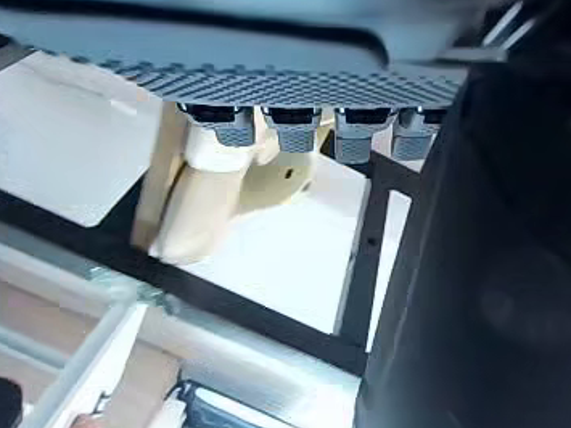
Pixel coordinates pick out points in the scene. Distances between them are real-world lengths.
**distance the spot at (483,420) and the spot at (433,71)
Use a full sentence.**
The straight-line distance between the spot at (483,420) and the spot at (433,71) is 41 millimetres.

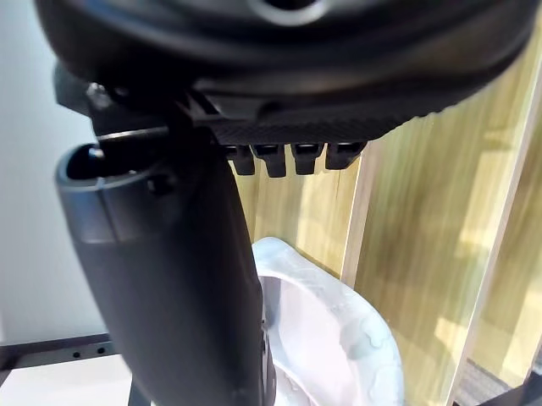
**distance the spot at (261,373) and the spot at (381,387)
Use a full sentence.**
The straight-line distance between the spot at (261,373) and the spot at (381,387) is 86 millimetres.

